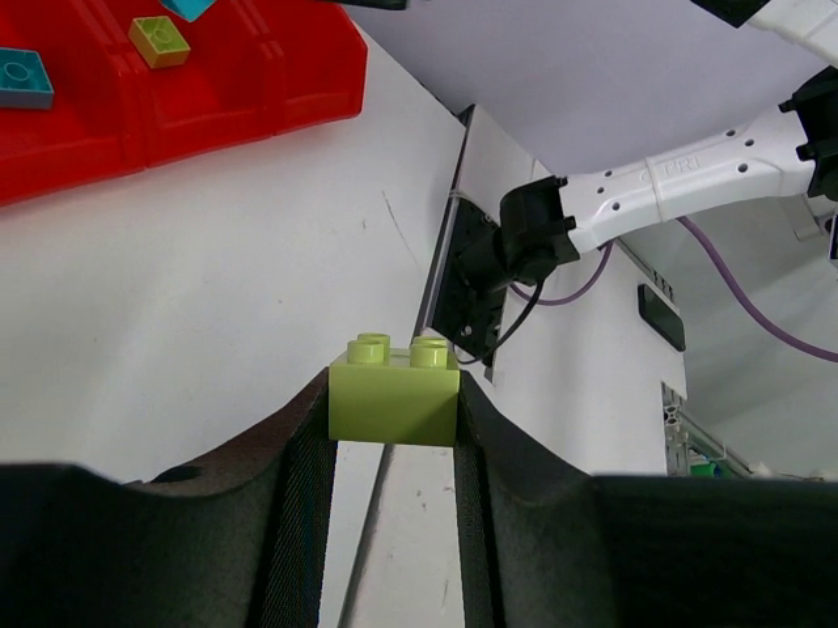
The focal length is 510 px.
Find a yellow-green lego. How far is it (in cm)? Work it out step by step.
Pixel: (390, 395)
Endpoints: (329, 385), (457, 392)
Span in pixels = √((457 − 329)² + (392 − 385)²) = 128 px
Physical span ≈ 3.2 cm
Distance = focal length × physical span ÷ span in pixels = 510 × 3.2 ÷ 128 = 12.8 cm
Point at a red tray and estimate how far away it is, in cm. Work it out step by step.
Pixel: (275, 66)
Endpoints: (54, 101), (362, 101)
Span in pixels = 362 − 54 = 308 px
Physical span ≈ 26.3 cm
Distance = focal length × physical span ÷ span in pixels = 510 × 26.3 ÷ 308 = 43.5 cm
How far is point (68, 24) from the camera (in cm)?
31.9
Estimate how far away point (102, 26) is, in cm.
31.8
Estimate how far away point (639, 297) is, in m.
0.911
